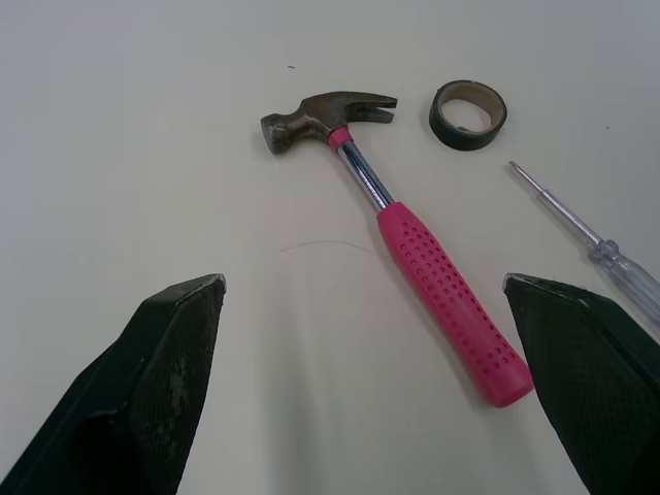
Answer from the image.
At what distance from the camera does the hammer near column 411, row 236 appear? I'd estimate 18.9 cm.
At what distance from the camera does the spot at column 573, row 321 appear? I'd estimate 7.4 cm.
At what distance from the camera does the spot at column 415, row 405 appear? I'd estimate 17.7 cm.
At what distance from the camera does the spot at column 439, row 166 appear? I'd estimate 22.7 cm.
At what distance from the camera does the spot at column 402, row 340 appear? I'd estimate 18.8 cm.
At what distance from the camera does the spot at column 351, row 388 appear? I'd estimate 18.0 cm.
